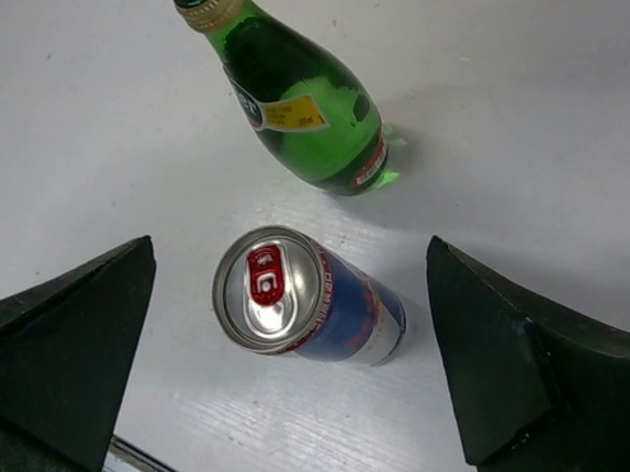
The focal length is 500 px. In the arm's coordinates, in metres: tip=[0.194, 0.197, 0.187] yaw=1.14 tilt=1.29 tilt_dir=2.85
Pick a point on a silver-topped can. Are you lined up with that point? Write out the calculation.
Silver-topped can: at (288, 295)
Spot straight below the gripper: (432, 323)
Error right in the picture ≈ -0.024 m
Error up in the picture ≈ -0.003 m
Picture right, in the arm's axes = (cos(yaw), sin(yaw)) = (cos(1.14), sin(1.14)) = (0.418, 0.909)
Picture up, in the arm's axes = (-sin(yaw), cos(yaw)) = (-0.909, 0.418)
Move = error right · picture right + error up · picture up = -0.024 · (0.418, 0.909) + (-0.003) · (-0.909, 0.418) = (-0.007, -0.023) m
New position = tip + move = (0.194, 0.197) + (-0.007, -0.023) = (0.187, 0.174) m
Distance to move = √((-0.007)² + (-0.023)²) = 0.024 m
Lined up (within 0.02 m)? 0.024 ≥ 0.02, so no
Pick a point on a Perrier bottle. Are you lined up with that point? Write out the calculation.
Perrier bottle: at (311, 111)
Spot straight below the gripper: (432, 323)
Error right in the picture ≈ -0.028 m
Error up in the picture ≈ 0.095 m
Picture right, in the arm's axes = (cos(yaw), sin(yaw)) = (cos(1.14), sin(1.14)) = (0.418, 0.909)
Picture up, in the arm's axes = (-sin(yaw), cos(yaw)) = (-0.909, 0.418)
Move = error right · picture right + error up · picture up = -0.028 · (0.418, 0.909) + 0.095 · (-0.909, 0.418) = (-0.098, 0.014) m
New position = tip + move = (0.194, 0.197) + (-0.098, 0.014) = (0.096, 0.211) m
Distance to move = √((-0.098)² + 0.014²) = 0.099 m
Lined up (within 0.02 m)? 0.099 ≥ 0.02, so no
